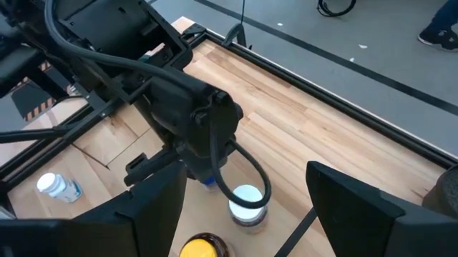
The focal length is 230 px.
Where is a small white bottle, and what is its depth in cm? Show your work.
Position in the image: (61, 188)
Opposite edges: (40, 178), (79, 196)
Span in the image = √((79 - 40)² + (196 - 178)²) = 43 px
Actual span ≈ 9.1 cm
Distance = focal length × actual span / span in the image = 230 × 9.1 / 43 = 48.7 cm
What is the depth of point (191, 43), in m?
0.77
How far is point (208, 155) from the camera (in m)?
0.22
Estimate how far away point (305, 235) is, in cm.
44.1
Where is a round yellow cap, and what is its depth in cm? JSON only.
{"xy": [199, 247], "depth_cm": 29.4}
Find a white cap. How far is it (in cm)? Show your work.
Position in the image: (46, 181)
Opposite edges: (37, 182), (56, 182)
Span in the image = 56 - 37 = 19 px
Actual span ≈ 4.0 cm
Distance = focal length × actual span / span in the image = 230 × 4.0 / 19 = 48.4 cm
